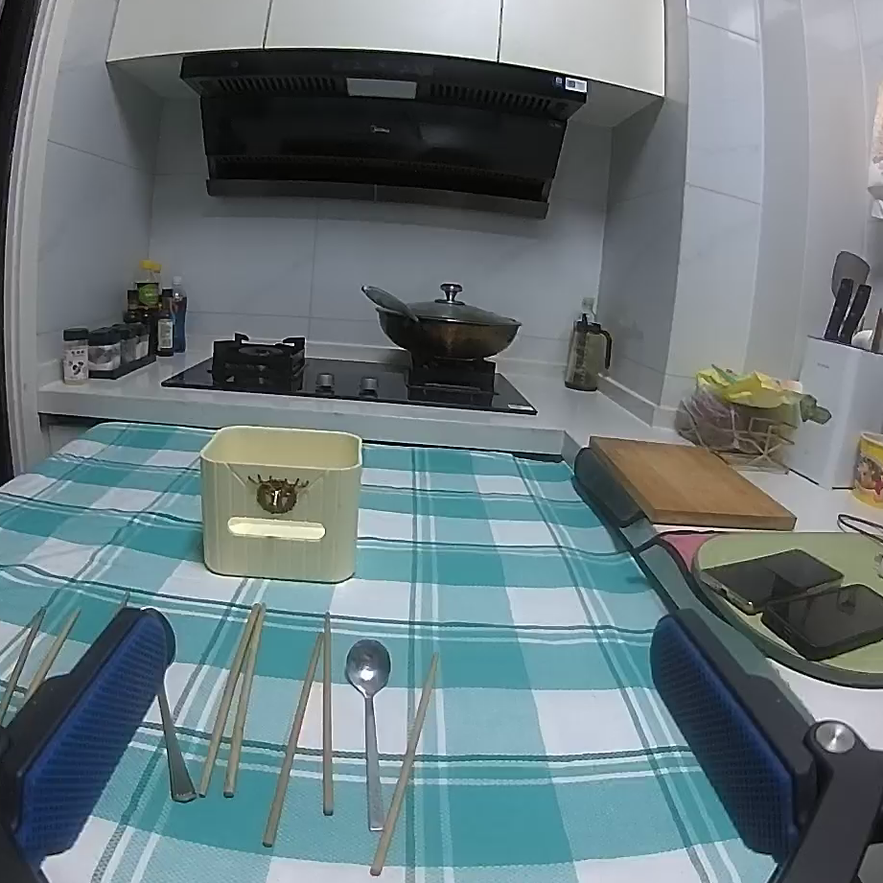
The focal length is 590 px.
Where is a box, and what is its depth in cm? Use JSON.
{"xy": [279, 490], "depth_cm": 55.8}
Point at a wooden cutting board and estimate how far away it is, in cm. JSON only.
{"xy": [679, 485], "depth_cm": 72.9}
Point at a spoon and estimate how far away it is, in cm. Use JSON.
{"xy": [369, 662], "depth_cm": 44.4}
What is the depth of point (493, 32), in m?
1.029
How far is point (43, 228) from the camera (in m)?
0.952
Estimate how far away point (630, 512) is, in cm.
69.8
